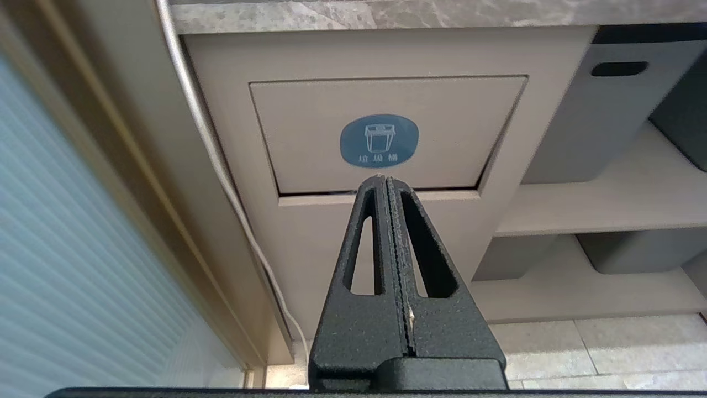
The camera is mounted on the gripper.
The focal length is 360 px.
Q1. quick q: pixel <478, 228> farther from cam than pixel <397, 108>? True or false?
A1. True.

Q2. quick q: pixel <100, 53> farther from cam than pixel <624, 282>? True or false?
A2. False.

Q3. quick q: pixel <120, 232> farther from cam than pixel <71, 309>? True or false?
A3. True.

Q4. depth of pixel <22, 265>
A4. 25.7 cm.

